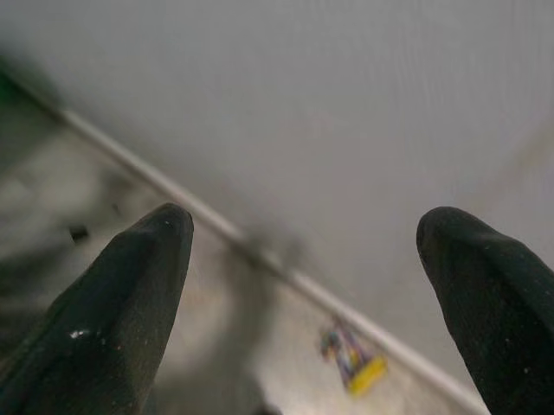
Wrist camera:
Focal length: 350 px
Is the surface at x=487, y=35 nearer to the point the photo was taken from than the surface at x=282, y=175?
A) No
B) Yes
B)
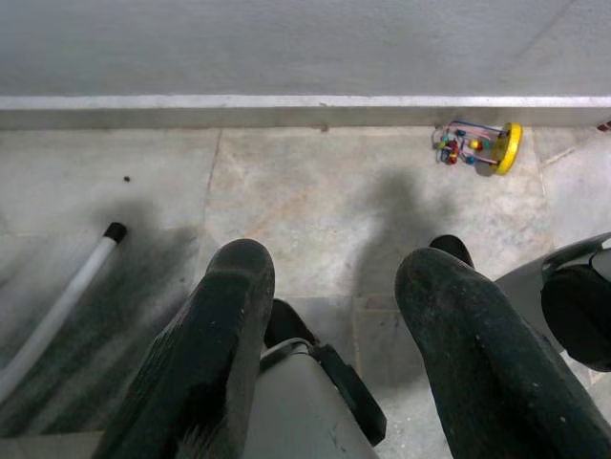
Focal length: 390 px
Is the surface at x=221, y=32 nearer to the point the photo was taken from than the surface at x=350, y=205?
A) No
B) Yes
B)
